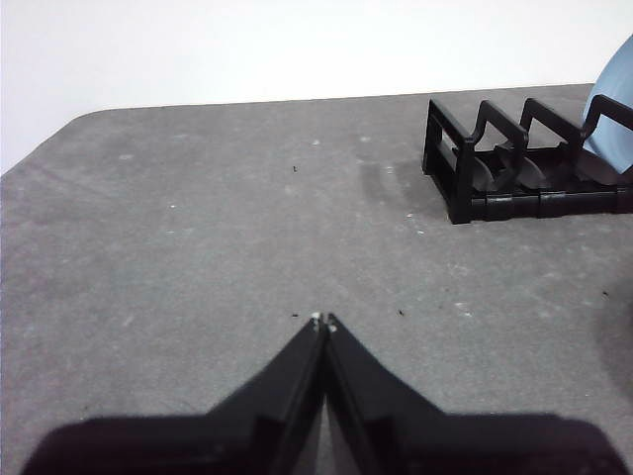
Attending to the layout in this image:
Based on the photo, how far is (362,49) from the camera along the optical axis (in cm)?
68.5

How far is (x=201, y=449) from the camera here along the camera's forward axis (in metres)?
0.05

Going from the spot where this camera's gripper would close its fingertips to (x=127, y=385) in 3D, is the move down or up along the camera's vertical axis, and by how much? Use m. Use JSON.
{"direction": "down", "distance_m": 0.059}

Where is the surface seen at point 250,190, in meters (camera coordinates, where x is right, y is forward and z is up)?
(-0.075, 0.462, 0.049)

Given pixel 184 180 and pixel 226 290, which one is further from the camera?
pixel 184 180

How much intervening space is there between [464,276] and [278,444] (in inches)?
11.39

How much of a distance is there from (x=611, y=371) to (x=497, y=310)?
2.85 inches

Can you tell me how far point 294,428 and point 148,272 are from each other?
0.30 m

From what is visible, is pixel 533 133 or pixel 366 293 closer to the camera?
pixel 366 293

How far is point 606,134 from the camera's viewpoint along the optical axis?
452 millimetres

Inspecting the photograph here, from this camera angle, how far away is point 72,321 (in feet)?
1.02

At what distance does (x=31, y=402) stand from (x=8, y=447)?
2.8 centimetres

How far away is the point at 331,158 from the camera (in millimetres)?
523

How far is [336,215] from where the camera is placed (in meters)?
0.41

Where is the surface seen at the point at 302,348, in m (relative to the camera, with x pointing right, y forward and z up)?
(-0.005, 0.106, -0.026)

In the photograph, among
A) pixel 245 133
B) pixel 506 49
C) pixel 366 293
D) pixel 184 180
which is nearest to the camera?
pixel 366 293

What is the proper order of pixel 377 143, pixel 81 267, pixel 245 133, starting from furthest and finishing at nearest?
pixel 245 133
pixel 377 143
pixel 81 267

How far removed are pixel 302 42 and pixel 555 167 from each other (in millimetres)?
405

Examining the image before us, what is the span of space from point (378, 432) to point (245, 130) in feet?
1.91

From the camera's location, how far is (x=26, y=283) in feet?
1.14

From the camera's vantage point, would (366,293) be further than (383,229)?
No

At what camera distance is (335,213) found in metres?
0.42

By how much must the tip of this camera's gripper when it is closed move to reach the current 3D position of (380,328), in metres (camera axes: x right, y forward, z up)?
(0.037, 0.162, -0.032)

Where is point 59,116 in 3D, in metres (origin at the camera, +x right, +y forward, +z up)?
(-0.408, 0.697, 0.188)

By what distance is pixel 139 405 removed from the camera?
9.93 inches

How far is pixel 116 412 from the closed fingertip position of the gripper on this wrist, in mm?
177

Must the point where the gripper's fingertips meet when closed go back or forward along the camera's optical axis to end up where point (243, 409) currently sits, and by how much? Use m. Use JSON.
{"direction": "back", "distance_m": 0.053}
